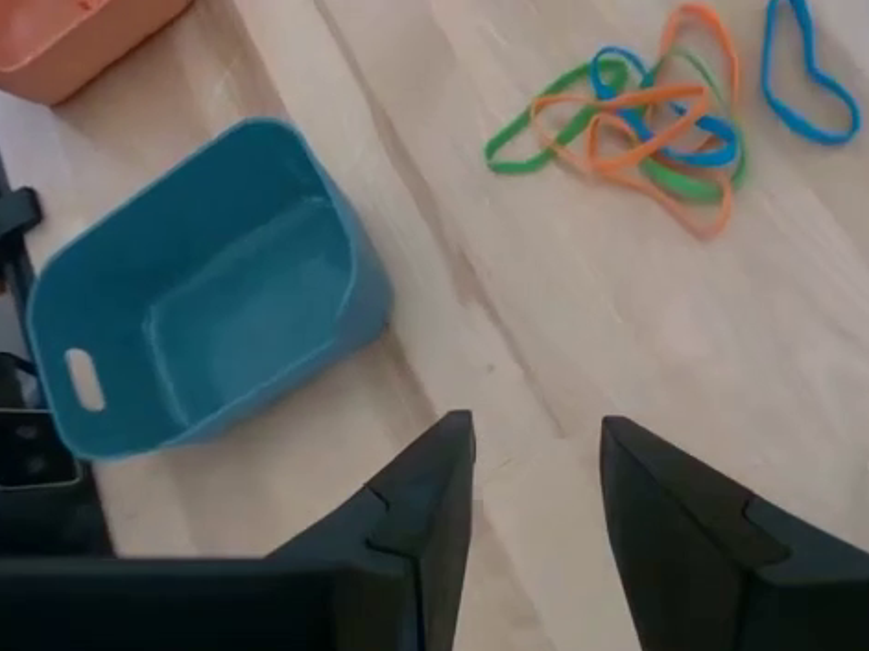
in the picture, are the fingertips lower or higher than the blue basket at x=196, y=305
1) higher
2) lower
2)
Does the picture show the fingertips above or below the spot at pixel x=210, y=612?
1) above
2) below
1)
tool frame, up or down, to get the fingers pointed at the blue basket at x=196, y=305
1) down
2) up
1)
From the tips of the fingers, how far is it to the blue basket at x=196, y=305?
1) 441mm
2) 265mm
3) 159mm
2)
